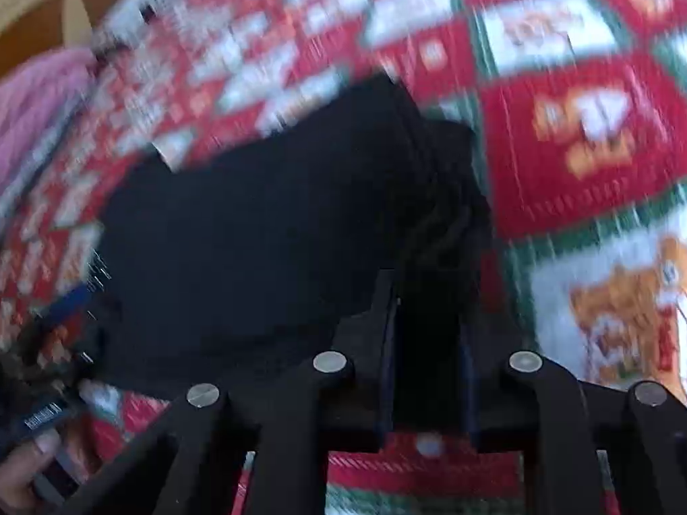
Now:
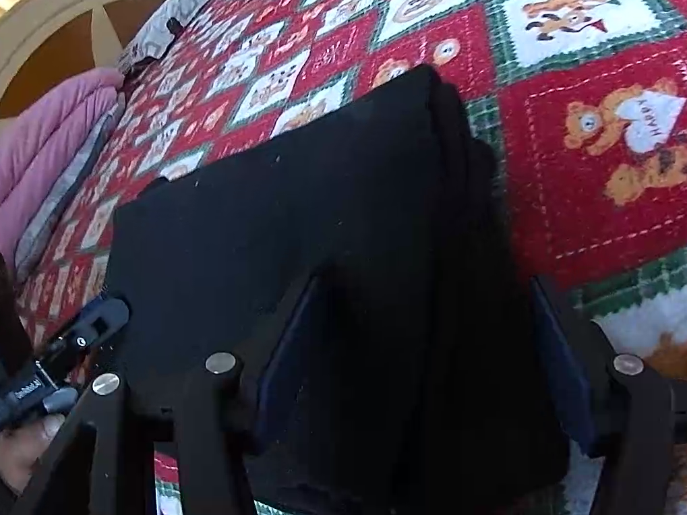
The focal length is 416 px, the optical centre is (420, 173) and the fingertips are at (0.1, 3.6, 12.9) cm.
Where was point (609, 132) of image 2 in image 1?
[569, 120]
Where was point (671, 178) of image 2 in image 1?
[618, 154]
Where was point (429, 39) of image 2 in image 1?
[416, 42]
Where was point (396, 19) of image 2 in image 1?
[384, 22]
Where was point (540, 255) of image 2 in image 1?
[513, 207]
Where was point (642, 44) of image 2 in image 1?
[600, 57]
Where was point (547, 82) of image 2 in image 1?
[520, 81]
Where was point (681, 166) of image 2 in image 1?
[626, 146]
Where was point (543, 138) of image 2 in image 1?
[516, 123]
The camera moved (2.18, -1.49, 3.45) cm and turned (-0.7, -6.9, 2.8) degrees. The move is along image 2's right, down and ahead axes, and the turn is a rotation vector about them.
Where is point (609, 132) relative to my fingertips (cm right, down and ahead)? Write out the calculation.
Same point in image 1: (569, 120)
Lens distortion: significant, but it mostly cancels in the depth
Without the rotation = (569, 120) rotated by (0.7, 6.9, -2.8) degrees = (626, 103)
Shift in y = 103 - 132 = -29 px
Pixels from centre = 103 - 173 = -70 px
Depth = (focal length * move down - pixels from centre * move ahead) / shift = (416 * (-1.49) - (-70) * 3.45) / (-29) = (-619.84 - (-241.5)) / (-29) = -378.34 / (-29) = 13.0 cm
Right of the camera: about 6.4 cm
Down from the camera: about -1.4 cm
Offset = (right, down, depth) - fingertips = (6.4, -1.4, 13.0) - (0.1, 3.6, 12.9) = (6.3, -5.0, 0.1) cm
Would the fingertips close on that exact spot? no
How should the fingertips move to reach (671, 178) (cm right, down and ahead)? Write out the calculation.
Same point in image 1: (618, 154)
Lens distortion: too large to triangulate
Depth: about 11.0 cm
Right of the camera: about 7.7 cm
Down from the camera: about 0.1 cm
Offset = (right, down, depth) - fingertips = (7.7, 0.1, 11.0) - (0.1, 3.6, 12.9) = (7.6, -3.5, -1.9) cm
Would the fingertips close on that exact spot? no
